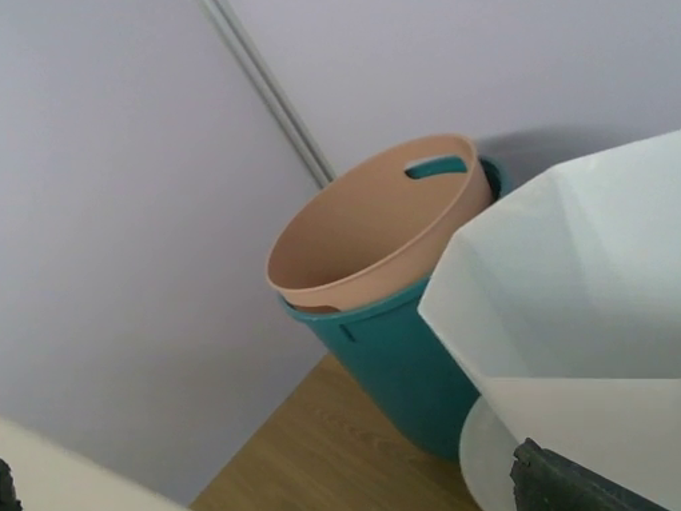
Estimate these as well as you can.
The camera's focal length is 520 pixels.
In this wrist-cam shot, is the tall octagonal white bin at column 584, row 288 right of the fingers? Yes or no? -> yes
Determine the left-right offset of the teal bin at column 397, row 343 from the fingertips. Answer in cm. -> right: 11.2 cm
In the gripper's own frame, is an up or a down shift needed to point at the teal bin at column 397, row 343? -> down
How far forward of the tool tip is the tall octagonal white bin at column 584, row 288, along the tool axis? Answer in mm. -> ~311 mm
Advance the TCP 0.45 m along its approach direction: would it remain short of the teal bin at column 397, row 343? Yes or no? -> no
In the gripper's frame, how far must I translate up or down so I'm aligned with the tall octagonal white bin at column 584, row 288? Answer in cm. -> down: 10.3 cm
